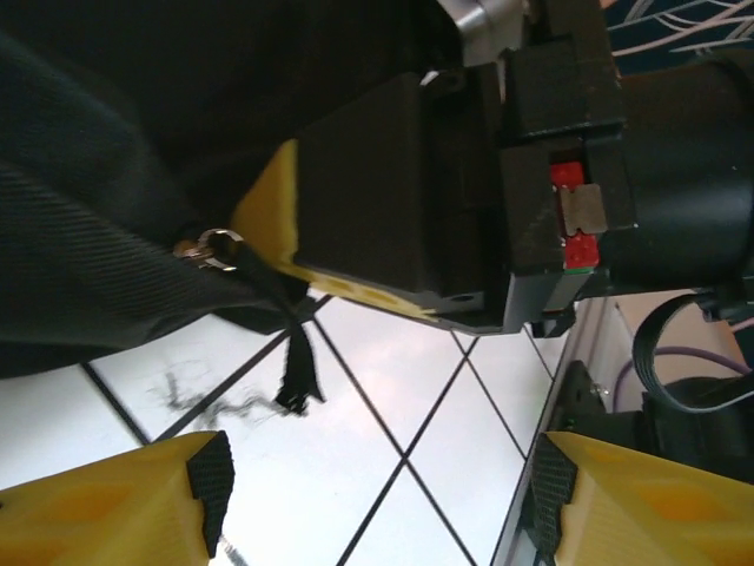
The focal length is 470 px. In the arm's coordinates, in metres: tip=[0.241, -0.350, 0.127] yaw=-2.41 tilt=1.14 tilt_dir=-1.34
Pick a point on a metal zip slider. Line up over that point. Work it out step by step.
Metal zip slider: pixel (200, 254)
Going straight down, the gripper lands at: (147, 479)
Error right in the picture ≈ -0.033 m (as if seen from straight overhead; perspective puts the point's pixel right of the landing spot)
Error up in the picture ≈ 0.044 m
Picture right, in the arm's axes = (cos(yaw), sin(yaw)) = (cos(-2.41), sin(-2.41)) = (-0.744, -0.668)
Picture up, in the arm's axes = (-sin(yaw), cos(yaw)) = (0.668, -0.744)
Move = error right × picture right + error up × picture up = -0.033 × (-0.744, -0.668) + 0.044 × (0.668, -0.744) = (0.054, -0.011) m
Goal = tip + move = (0.241, -0.350) + (0.054, -0.011) = (0.295, -0.361) m
Length of the move = √(0.054² + (-0.011)²) = 0.055 m
Lined up before moving (within 0.02 m)? 0.055 ≥ 0.02, so no
